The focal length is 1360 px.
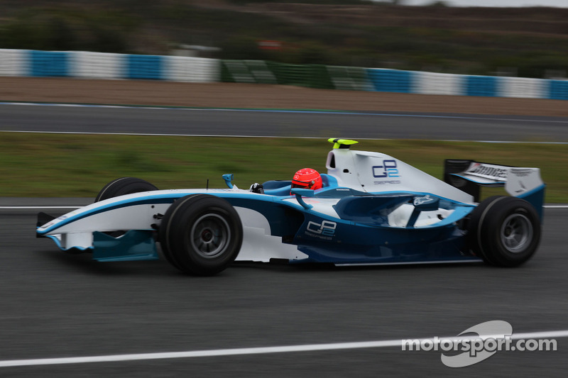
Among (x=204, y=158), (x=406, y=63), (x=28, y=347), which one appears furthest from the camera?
(x=406, y=63)

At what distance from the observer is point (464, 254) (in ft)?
42.3

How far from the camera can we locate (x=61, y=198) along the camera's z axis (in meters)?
17.3

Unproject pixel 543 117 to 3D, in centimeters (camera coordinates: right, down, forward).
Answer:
(866, -239, 4550)

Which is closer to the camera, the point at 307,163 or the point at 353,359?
the point at 353,359

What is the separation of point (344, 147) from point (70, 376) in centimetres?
669

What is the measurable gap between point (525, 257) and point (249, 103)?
2856 cm

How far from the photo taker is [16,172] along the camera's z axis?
20109mm

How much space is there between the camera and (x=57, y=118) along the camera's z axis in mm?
30125

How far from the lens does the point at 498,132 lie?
35156mm

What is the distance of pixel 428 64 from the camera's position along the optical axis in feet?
248

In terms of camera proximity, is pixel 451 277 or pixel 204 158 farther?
pixel 204 158

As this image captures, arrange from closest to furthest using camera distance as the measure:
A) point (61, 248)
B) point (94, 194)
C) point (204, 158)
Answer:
point (61, 248) → point (94, 194) → point (204, 158)

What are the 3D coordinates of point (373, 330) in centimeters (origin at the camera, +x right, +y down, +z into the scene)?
(58, 92, 891)

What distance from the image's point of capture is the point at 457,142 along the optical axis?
30906 millimetres

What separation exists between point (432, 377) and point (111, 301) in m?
2.62

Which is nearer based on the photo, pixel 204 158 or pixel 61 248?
pixel 61 248

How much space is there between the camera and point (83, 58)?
45469mm

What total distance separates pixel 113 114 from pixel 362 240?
828 inches

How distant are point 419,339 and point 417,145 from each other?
2093 centimetres

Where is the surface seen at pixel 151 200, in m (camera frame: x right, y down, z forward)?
(-1.06, 0.09, 10.87)

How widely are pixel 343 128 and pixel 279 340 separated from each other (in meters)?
24.6

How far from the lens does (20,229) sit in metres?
13.7
